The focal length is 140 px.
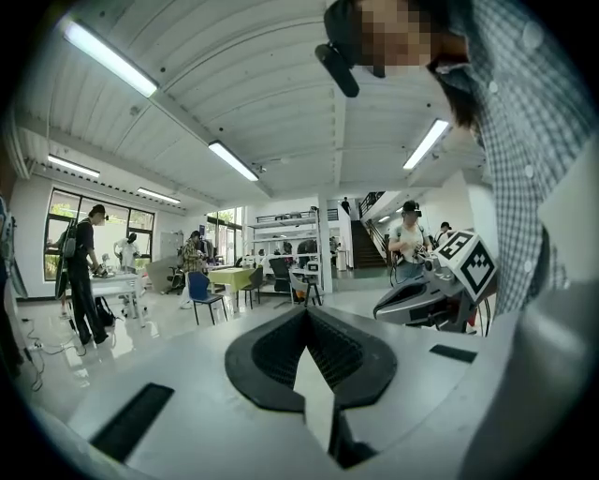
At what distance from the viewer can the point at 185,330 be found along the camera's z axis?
1.47 meters

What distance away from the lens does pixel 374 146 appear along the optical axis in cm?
218.4

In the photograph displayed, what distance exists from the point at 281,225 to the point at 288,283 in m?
1.76

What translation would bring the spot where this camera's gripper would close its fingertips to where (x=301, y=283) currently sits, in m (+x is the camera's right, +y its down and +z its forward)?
(-0.022, 0.574, 1.829)

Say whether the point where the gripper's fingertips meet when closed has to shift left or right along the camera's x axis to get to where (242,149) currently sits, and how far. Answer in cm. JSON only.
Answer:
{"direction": "left", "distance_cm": 105.8}

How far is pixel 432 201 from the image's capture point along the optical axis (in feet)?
11.31

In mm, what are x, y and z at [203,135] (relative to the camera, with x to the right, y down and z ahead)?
(-1391, -1454, 1479)

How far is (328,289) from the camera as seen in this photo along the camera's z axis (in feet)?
11.04

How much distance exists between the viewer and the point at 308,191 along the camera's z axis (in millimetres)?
3737

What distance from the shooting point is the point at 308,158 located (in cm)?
258.7

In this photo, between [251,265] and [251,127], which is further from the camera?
[251,265]

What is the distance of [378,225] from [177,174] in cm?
648.8

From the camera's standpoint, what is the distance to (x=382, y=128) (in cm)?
173.7

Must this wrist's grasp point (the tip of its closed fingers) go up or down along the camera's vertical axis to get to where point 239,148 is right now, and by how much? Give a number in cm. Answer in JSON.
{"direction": "up", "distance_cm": 161.9}

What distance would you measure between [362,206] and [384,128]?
354.0cm

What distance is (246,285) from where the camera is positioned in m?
2.63

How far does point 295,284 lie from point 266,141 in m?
2.32

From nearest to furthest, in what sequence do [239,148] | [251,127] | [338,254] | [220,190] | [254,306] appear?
[251,127] → [239,148] → [254,306] → [220,190] → [338,254]

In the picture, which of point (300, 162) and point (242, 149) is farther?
point (300, 162)

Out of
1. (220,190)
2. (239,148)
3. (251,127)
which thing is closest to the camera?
(251,127)

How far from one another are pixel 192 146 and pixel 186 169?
80.8 centimetres

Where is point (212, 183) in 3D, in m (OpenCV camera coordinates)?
(-2.234, -1.388, 3.045)

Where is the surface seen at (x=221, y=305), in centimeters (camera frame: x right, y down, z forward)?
(-172.2, 139.9, 259.6)

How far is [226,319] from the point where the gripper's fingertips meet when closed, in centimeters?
259.8

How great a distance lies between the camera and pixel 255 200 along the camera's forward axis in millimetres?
4048

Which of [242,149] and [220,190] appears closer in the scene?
[242,149]

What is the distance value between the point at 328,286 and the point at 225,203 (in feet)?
13.11
